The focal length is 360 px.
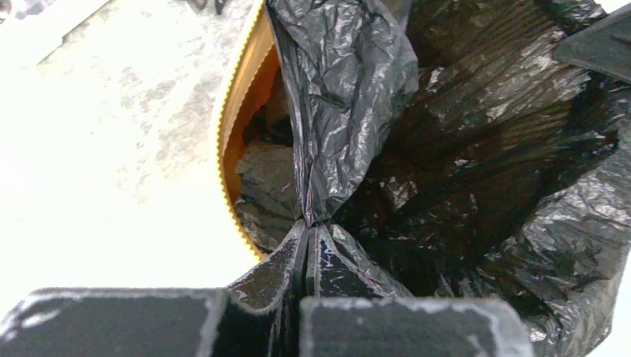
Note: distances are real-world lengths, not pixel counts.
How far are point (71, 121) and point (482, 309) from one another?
460mm

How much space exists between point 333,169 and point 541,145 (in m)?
0.21

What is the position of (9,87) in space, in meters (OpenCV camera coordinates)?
(-0.314, -0.093, 0.378)

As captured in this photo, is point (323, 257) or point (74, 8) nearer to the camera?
point (323, 257)

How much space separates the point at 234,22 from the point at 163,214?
0.25 metres

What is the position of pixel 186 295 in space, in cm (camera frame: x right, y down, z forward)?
(-1.2, 1.1, 3.4)

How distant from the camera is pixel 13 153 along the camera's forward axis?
373 mm

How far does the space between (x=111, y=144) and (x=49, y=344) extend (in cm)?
42.5

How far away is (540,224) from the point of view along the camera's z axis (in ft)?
0.69

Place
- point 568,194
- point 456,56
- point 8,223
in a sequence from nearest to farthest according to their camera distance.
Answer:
point 568,194 → point 456,56 → point 8,223

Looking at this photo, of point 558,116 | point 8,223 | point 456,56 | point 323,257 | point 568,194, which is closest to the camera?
point 323,257

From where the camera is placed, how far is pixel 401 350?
3.0cm

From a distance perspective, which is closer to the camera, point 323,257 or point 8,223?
point 323,257

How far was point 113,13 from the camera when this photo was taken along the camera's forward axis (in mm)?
417

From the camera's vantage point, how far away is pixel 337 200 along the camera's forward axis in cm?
13.1

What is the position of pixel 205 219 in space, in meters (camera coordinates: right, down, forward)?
(-0.129, 0.049, 0.426)

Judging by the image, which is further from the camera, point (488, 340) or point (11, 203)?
point (11, 203)

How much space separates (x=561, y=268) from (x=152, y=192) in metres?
0.39

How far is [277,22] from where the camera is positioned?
0.14m

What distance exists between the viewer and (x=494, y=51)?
0.903 feet

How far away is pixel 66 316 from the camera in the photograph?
0.108 feet

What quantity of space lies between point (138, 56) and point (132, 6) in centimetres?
6.0

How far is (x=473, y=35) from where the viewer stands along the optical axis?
277mm
